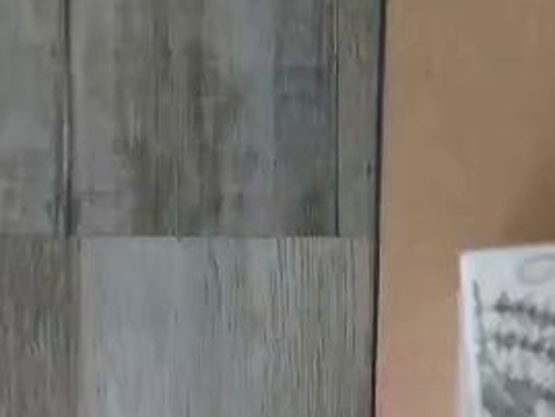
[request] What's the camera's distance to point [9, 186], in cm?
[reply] It's 40.8 cm away.
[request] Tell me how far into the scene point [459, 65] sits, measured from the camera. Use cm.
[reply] Roughly 32.1 cm from the viewpoint.
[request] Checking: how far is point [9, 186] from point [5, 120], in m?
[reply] 0.021 m
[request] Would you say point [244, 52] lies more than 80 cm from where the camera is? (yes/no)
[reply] no
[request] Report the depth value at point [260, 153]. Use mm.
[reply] It's 400 mm away.
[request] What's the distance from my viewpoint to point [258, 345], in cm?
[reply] Its depth is about 39.4 cm.
